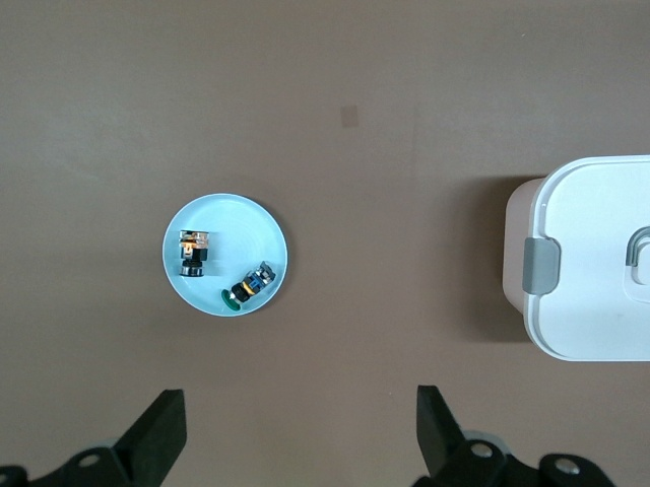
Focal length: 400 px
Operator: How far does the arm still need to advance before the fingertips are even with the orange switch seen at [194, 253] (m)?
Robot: 0.404 m
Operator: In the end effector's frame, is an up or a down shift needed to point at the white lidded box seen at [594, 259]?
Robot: Up
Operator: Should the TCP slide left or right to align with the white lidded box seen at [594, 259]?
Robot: Right
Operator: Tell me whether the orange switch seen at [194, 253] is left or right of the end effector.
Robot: Left
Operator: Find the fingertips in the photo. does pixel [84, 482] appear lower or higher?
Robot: Lower
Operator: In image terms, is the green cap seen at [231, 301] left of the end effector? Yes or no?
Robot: Yes
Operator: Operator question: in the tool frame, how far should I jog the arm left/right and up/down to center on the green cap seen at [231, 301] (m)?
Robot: 0.135 m left; 0.055 m down
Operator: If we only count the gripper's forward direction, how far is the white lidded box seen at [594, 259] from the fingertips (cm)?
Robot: 27.5 cm
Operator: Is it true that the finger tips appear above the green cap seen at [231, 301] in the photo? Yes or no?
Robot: No
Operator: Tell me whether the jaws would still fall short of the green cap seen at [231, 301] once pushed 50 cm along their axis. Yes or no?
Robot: No
